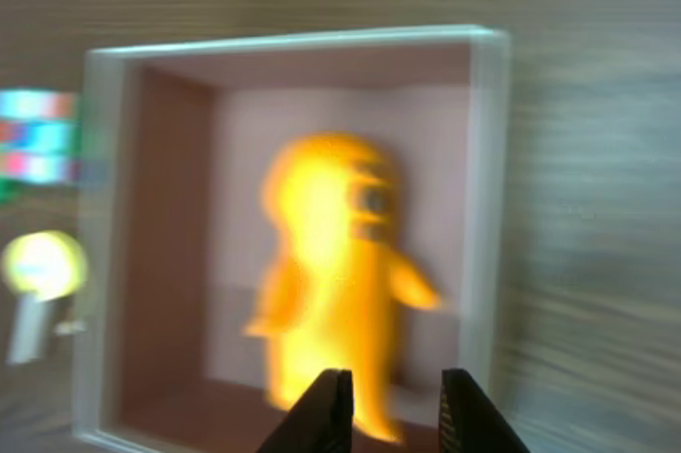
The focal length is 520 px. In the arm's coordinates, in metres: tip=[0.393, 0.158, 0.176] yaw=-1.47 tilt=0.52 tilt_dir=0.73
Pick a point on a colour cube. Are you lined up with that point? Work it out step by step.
Colour cube: at (34, 121)
Going straight down, the gripper lands at: (502, 272)
Gap right in the picture: about -0.276 m
Gap up in the picture: about 0.084 m
Picture right, in the arm's axes = (cos(yaw), sin(yaw)) = (cos(-1.47), sin(-1.47)) = (0.101, -0.995)
Picture up, in the arm's axes = (-sin(yaw), cos(yaw)) = (0.995, 0.101)
Move = gap right * picture right + gap up * picture up = -0.276 * (0.101, -0.995) + 0.084 * (0.995, 0.101) = (0.056, 0.283) m
New position = tip + move = (0.393, 0.158) + (0.056, 0.283) = (0.449, 0.441) m
Length of the move = sqrt(0.056^2 + 0.283^2) = 0.288 m
Lined up (within 0.02 m)? 0.288 >= 0.02, so no
